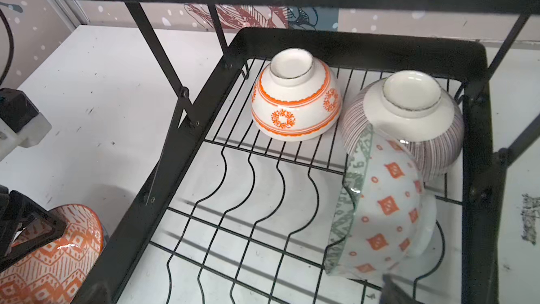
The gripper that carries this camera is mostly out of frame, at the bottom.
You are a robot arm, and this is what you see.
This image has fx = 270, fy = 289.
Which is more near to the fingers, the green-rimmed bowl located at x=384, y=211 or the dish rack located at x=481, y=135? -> The green-rimmed bowl.
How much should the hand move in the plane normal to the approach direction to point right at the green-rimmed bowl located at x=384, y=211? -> Right: 0.087 m; down: 0.026 m.
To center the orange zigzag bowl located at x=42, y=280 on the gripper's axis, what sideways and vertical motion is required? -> Left: 0.218 m; down: 0.174 m.
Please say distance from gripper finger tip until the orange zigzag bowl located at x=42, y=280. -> Roughly 0.312 m.
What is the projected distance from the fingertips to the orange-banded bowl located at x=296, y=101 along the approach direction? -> Roughly 0.213 m.
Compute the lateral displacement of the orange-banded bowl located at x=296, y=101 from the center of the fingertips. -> Right: 0.057 m.
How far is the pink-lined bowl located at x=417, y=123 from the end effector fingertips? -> Roughly 0.220 m.
